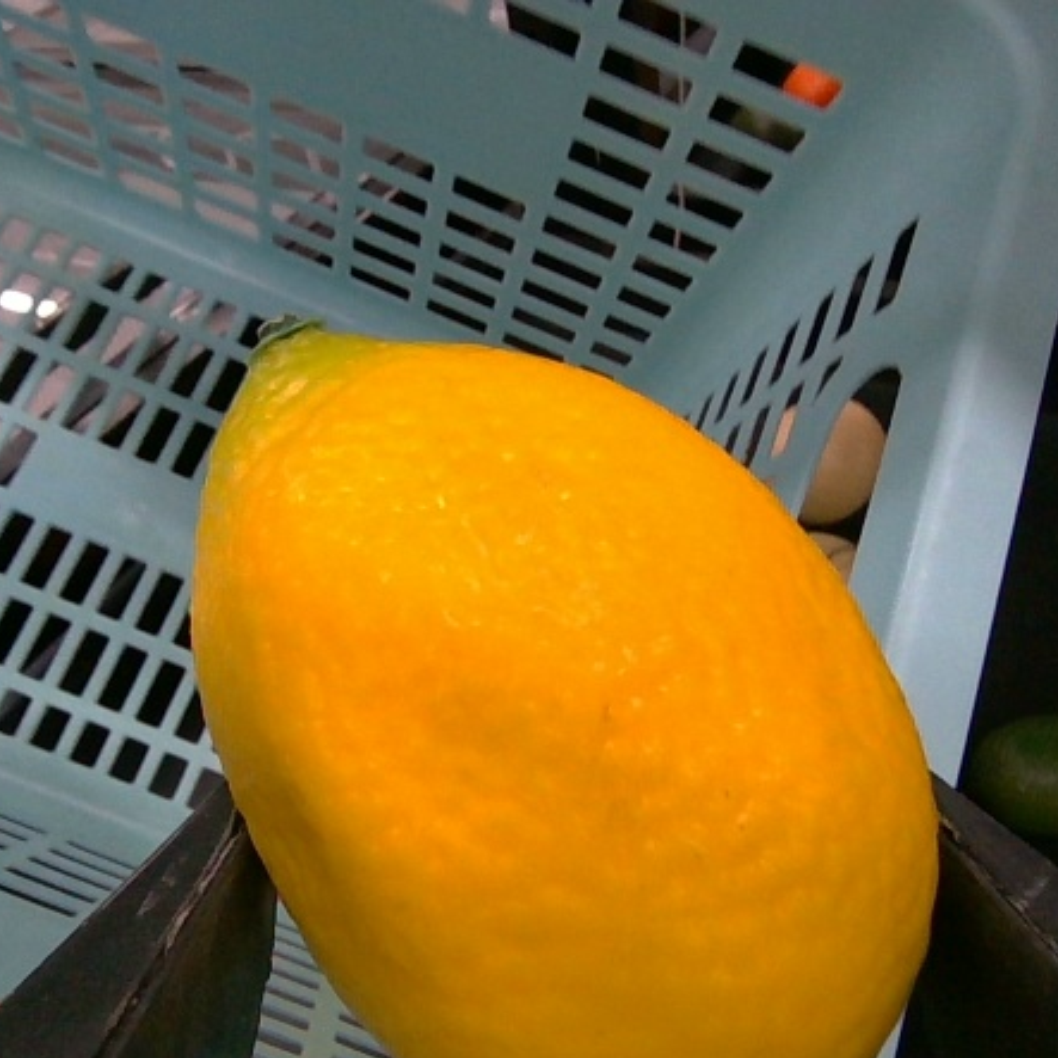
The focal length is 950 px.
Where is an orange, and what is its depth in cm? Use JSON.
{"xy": [560, 722], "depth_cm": 6.5}
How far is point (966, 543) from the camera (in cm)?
15.7
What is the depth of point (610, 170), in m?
0.270
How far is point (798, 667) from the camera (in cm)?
7.1
